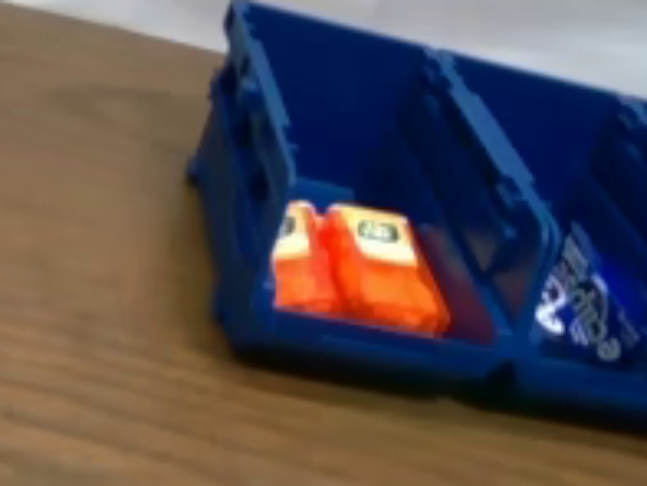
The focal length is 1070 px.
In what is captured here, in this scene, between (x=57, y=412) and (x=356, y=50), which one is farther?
(x=356, y=50)

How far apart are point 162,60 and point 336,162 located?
13.8 centimetres

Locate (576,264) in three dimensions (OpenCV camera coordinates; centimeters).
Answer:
(10.3, 0.9, 48.3)

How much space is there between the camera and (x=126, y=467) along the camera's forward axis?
33.2 cm

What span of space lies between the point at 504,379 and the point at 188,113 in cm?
22.5

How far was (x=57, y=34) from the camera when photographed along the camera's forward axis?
57.6 cm

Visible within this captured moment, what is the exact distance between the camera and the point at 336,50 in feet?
1.60

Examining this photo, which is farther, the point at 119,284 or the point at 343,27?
the point at 343,27

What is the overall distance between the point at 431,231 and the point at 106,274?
0.439ft

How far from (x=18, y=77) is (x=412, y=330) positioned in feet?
0.80

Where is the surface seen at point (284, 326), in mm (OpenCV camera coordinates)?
(-15, 29, 377)

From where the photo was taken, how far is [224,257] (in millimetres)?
413

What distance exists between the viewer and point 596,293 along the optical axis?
0.46 m

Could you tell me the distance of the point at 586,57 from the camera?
673 millimetres

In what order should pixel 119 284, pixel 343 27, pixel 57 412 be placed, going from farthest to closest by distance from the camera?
pixel 343 27 > pixel 119 284 > pixel 57 412

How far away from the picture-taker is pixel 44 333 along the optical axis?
369 mm

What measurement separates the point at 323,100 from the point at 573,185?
13.2cm

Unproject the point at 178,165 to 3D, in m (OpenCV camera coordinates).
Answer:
(-0.069, -0.037, 0.503)

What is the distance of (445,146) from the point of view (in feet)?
1.51

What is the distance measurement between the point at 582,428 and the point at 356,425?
0.334 ft

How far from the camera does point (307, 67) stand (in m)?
0.49

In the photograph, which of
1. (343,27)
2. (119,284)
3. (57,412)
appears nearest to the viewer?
(57,412)
